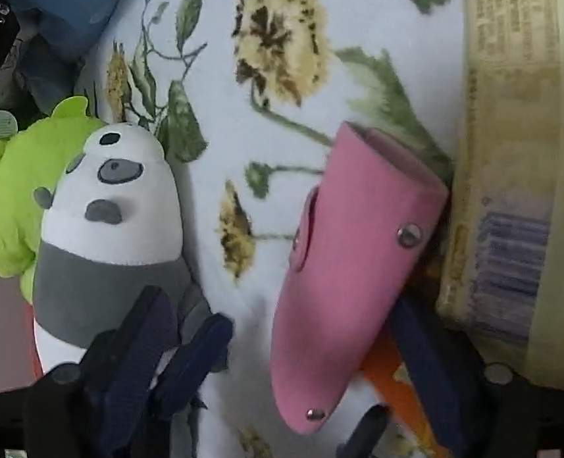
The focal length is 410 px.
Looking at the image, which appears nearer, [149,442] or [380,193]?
[380,193]

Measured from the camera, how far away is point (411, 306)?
0.105m

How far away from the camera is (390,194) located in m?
0.102

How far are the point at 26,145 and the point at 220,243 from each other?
17.9 cm

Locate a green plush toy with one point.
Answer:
(16,187)

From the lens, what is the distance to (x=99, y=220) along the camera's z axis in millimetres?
213

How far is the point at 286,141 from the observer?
0.609ft

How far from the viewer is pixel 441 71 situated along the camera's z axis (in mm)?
120

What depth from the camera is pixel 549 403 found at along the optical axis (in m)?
0.068

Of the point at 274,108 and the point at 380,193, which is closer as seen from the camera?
the point at 380,193

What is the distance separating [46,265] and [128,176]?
3.09 inches

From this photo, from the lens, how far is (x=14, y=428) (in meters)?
0.066

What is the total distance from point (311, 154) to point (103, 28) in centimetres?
35.9

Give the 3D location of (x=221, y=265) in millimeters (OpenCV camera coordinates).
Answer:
(-36, 22, 242)

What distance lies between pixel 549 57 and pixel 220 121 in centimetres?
18.7

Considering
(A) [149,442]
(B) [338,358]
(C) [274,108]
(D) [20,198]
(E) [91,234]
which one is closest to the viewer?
(B) [338,358]

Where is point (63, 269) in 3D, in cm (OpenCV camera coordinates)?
(-12.9, 2.7, 21.4)

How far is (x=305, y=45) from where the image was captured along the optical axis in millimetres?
169
